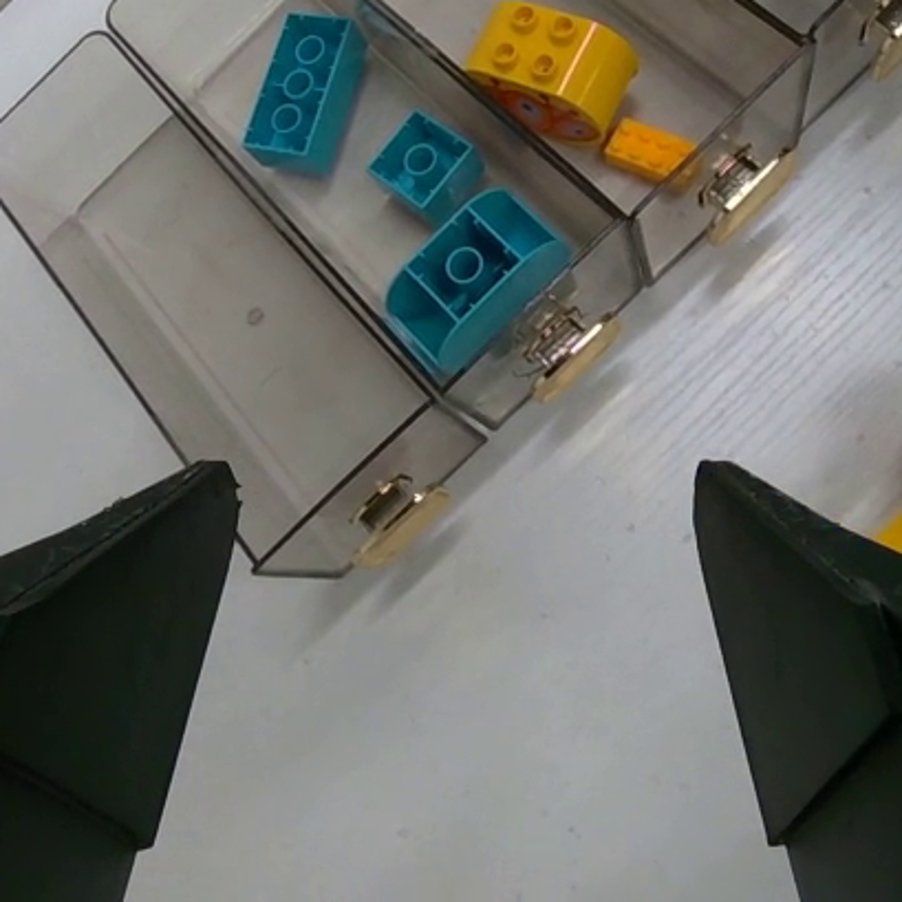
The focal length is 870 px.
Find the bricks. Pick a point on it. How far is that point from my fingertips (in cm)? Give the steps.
Where the fingertips would meet: pixel (457, 479), depth ≈ 14.9 cm
Bricks: pixel (305, 91), depth ≈ 35.4 cm
Forward = object depth − fingertip depth = 35.4 − 14.9 = 20.5 cm
Right of the fingertips ≈ -7.1 cm
Down from the fingertips ≈ -13.7 cm
Straight-line distance = √(forward² + right² + down²) = √(20.5² + (-7.1)² + (-13.7)²) = 25.7 cm
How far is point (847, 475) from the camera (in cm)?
28.9
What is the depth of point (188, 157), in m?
0.39
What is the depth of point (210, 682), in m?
0.33
